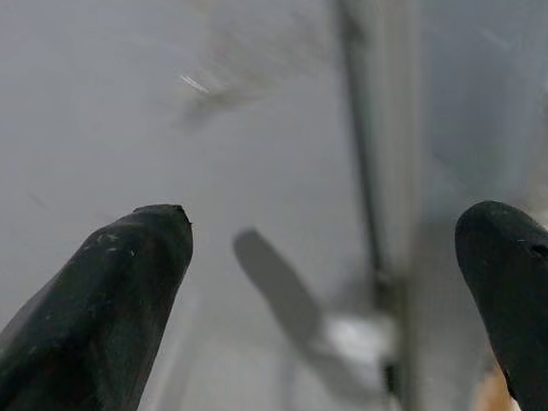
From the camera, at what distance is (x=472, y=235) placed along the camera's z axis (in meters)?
0.094

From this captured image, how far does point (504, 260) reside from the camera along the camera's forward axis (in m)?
0.081

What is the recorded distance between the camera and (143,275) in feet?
0.255

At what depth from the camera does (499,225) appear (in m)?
0.082

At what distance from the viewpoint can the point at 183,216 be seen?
0.106 meters

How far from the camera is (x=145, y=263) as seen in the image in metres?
0.079

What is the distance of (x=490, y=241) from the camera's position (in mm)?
85

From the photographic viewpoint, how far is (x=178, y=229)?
0.317 ft

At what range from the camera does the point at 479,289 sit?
0.093m
